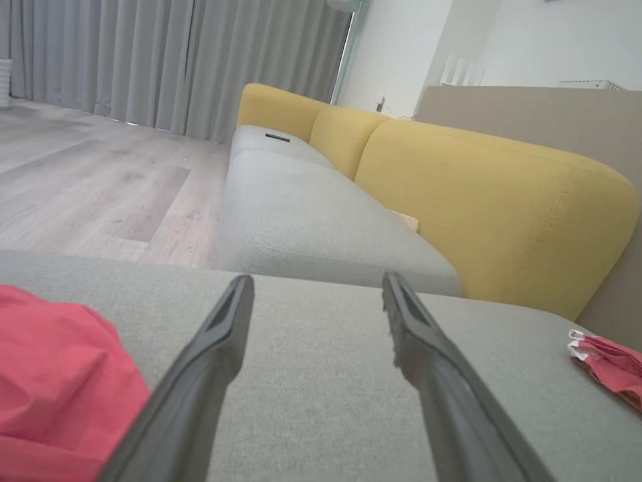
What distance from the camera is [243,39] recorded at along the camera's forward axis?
3.241 m

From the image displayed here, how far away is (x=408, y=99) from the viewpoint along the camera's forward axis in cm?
198.1

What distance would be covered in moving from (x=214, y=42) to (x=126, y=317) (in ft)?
11.827

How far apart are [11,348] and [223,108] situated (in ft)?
12.052

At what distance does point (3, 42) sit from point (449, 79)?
358.0 centimetres

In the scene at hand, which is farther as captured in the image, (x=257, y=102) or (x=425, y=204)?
(x=257, y=102)

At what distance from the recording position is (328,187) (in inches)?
43.92

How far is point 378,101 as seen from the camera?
240.4 centimetres

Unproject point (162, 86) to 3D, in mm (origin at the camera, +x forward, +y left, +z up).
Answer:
(3219, 1553, 1517)

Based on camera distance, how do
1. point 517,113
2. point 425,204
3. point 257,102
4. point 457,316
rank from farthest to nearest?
point 257,102 → point 517,113 → point 425,204 → point 457,316

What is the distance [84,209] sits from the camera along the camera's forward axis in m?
1.289

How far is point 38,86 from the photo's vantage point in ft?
9.703

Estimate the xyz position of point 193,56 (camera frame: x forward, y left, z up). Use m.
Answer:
(3.191, 1.234, 1.789)

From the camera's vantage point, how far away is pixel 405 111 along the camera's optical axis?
2.006 metres

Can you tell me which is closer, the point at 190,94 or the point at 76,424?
the point at 76,424

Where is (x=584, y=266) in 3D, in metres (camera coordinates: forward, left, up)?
(0.759, -0.621, -0.060)

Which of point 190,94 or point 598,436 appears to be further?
point 190,94

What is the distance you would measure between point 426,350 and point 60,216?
4.903 feet

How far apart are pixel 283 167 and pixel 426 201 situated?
1.723ft

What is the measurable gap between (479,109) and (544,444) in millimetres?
1433

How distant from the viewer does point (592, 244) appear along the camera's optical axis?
0.735m

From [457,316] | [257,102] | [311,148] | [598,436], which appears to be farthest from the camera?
[257,102]

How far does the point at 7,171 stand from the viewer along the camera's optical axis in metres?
1.408
